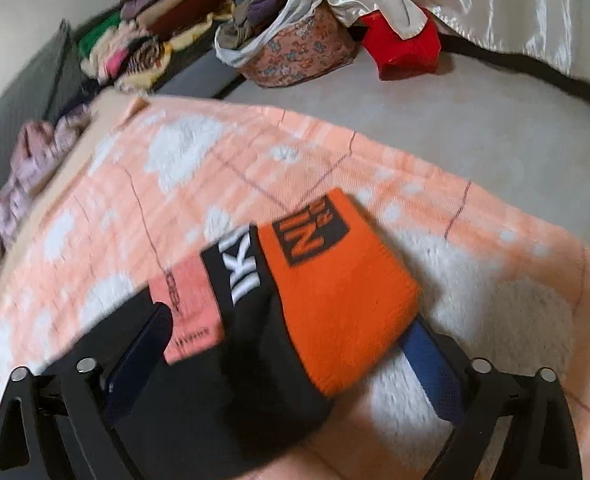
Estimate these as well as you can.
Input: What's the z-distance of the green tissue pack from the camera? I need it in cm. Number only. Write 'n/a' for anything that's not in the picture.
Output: n/a
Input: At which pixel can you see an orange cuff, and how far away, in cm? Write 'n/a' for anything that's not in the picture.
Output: (341,290), 9.4 centimeters
